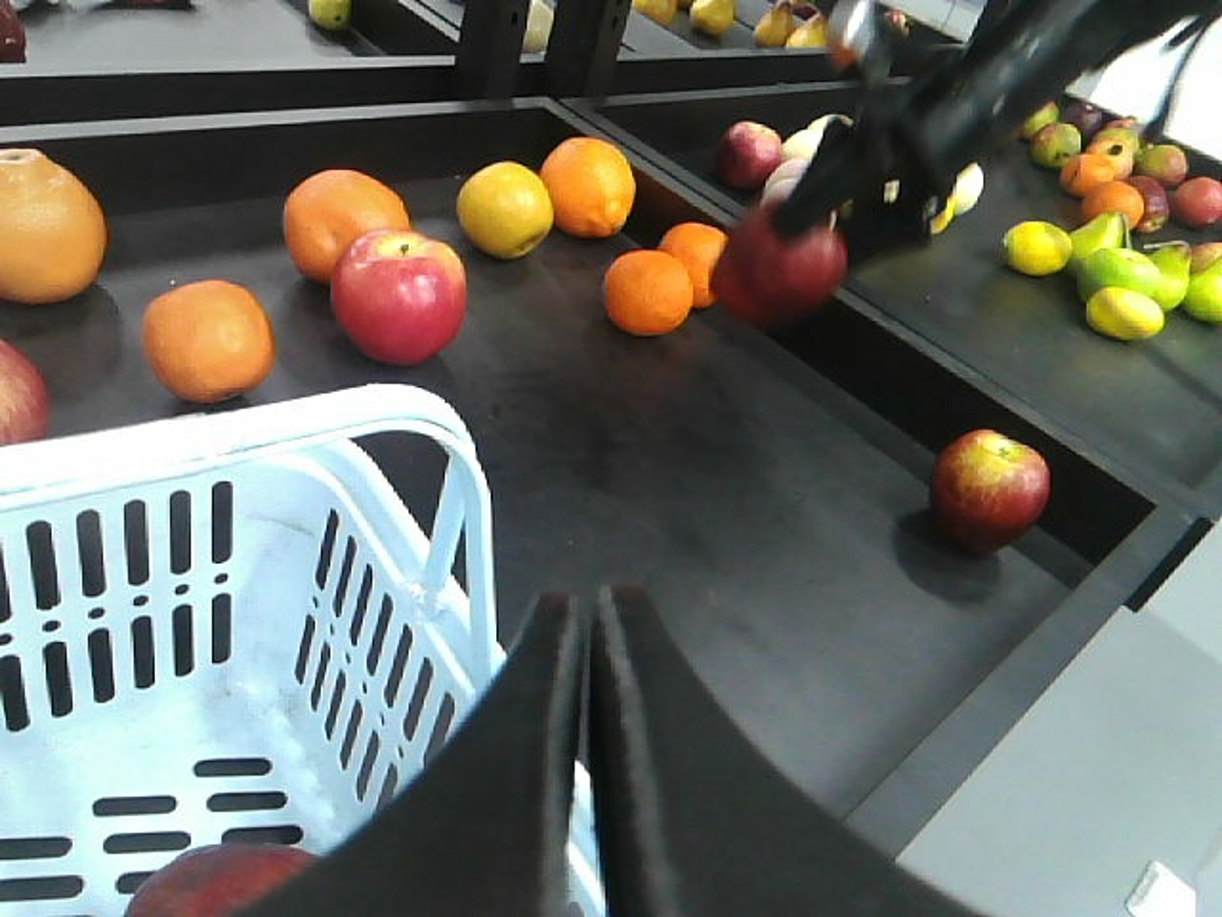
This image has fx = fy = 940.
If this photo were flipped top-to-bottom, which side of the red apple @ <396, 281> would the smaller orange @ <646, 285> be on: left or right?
right

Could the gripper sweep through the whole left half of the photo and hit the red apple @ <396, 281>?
yes

